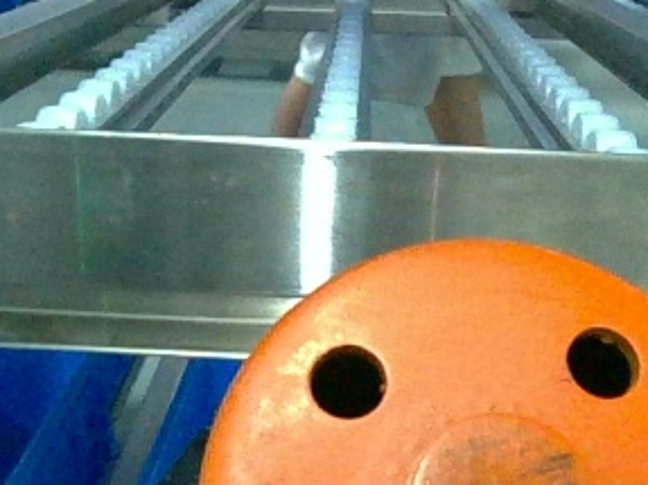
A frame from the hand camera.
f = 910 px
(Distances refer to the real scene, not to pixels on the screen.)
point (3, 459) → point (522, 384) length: 109.7 centimetres.
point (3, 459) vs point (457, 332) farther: Point (3, 459).
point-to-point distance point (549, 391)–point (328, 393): 1.7 centimetres.
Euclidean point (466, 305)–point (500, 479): 1.3 centimetres.
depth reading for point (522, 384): 6.7 centimetres.
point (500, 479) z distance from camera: 6.5 centimetres.
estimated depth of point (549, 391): 6.7 centimetres.
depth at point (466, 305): 7.0 centimetres.
